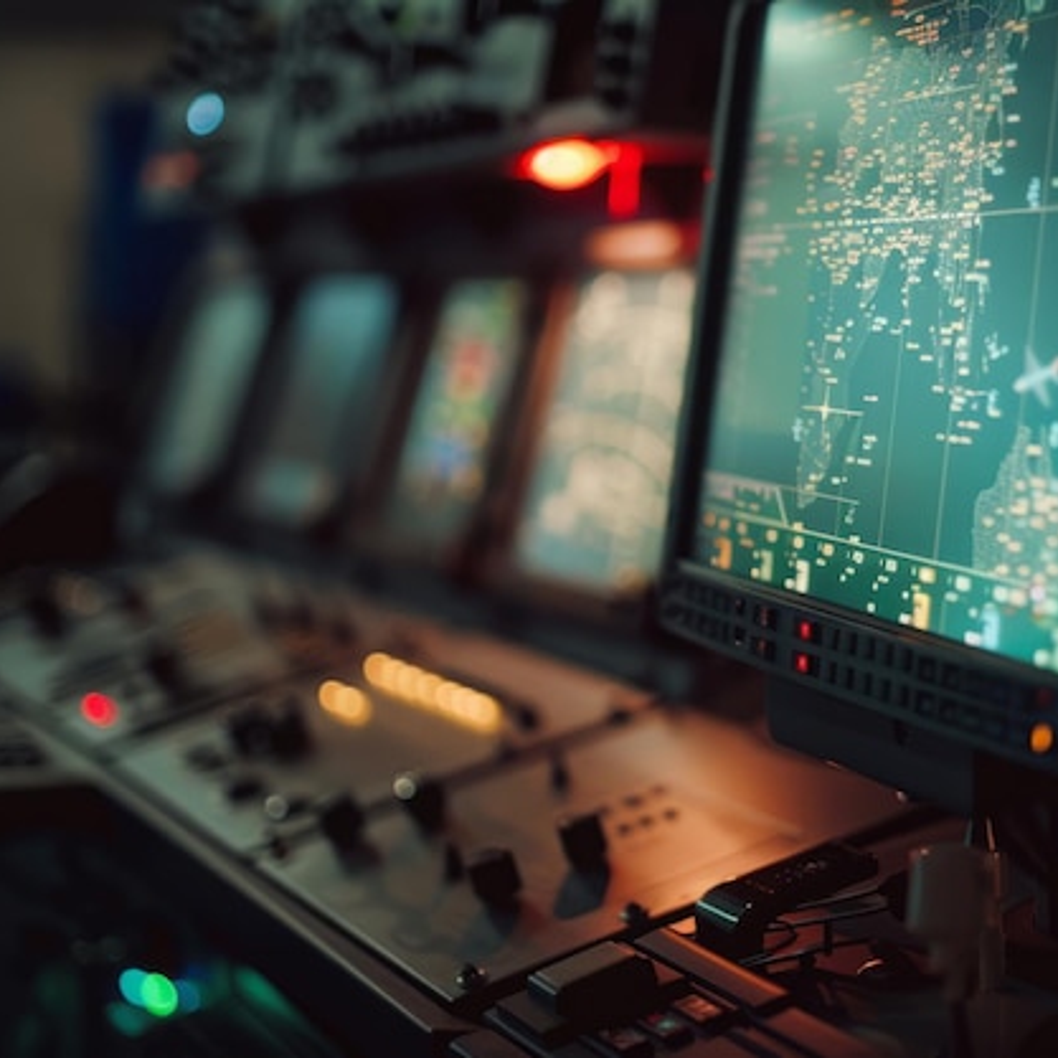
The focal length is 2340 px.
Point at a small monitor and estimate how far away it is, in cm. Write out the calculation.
Pixel: (607, 435)
Endpoints: (574, 592), (640, 272)
Size in pixels = √((640 - 574)² + (592 - 272)²) = 327 px
Real size ≈ 19.1 cm
Depth = focal length · real size / size in pixels = 2340 · 19.1 / 327 = 136.7 cm
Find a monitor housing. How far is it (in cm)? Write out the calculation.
Pixel: (315, 404)
Endpoints: (272, 534), (364, 270)
Size in pixels = √((364 - 272)² + (534 - 270)²) = 280 px
Real size ≈ 19.9 cm
Depth = focal length · real size / size in pixels = 2340 · 19.9 / 280 = 166.3 cm
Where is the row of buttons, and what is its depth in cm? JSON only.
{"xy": [876, 668], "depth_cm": 90.5}
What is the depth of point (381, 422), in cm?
157.9
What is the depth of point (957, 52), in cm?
90.4
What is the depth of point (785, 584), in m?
0.96
